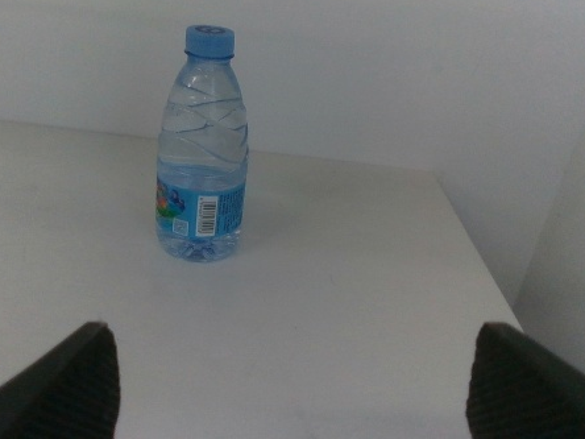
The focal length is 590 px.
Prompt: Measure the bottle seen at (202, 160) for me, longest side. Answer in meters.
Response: 0.170 m

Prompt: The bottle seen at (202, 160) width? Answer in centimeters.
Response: 6.4 cm

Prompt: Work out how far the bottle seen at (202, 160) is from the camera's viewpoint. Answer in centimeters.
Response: 41.9 cm

